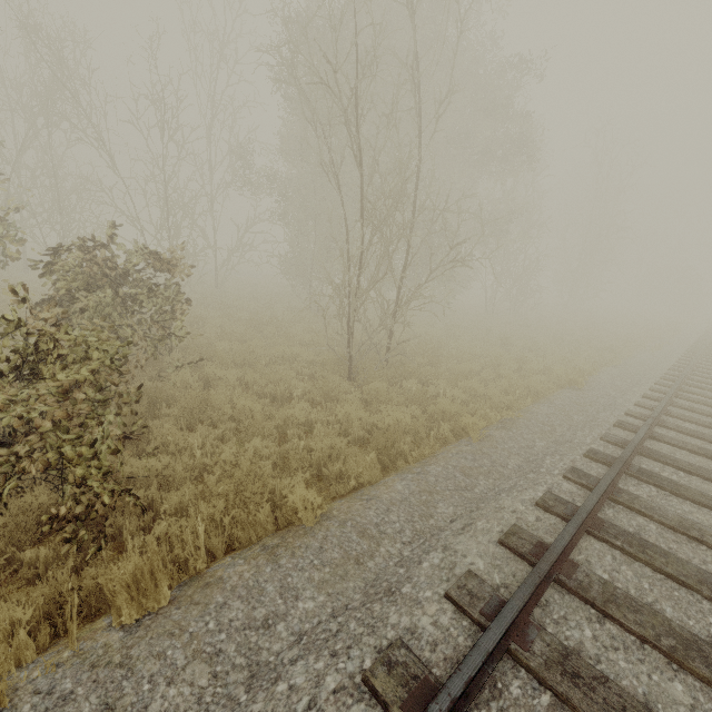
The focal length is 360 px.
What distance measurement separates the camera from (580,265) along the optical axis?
29.5 metres

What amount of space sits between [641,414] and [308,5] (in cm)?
1870

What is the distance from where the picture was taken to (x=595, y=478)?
197 inches

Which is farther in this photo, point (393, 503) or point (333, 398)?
point (333, 398)

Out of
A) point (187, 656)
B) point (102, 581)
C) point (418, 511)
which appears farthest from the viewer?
point (418, 511)

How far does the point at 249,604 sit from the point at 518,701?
2.07 metres

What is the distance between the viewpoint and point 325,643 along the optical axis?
265 cm

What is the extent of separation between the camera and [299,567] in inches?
132

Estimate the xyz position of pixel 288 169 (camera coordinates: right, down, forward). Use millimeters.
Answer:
(-3539, -9798, 18719)

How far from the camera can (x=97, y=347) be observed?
4.06m

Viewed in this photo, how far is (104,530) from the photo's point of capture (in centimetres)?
405

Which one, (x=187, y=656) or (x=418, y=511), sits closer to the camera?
(x=187, y=656)

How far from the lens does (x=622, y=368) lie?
12.8 metres

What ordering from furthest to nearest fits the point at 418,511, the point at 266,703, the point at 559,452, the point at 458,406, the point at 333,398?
the point at 333,398
the point at 458,406
the point at 559,452
the point at 418,511
the point at 266,703

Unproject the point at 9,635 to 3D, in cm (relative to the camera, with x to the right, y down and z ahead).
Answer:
(-261, 211, 268)

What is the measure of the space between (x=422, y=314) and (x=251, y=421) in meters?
16.5

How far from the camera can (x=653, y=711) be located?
2.36 meters

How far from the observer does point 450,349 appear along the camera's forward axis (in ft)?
44.3

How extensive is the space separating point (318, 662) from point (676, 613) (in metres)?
3.19

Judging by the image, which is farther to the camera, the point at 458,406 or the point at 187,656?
the point at 458,406

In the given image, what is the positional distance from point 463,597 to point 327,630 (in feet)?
3.80

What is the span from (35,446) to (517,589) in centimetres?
457

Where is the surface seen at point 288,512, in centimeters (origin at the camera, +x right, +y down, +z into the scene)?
(-78, 182, 414)
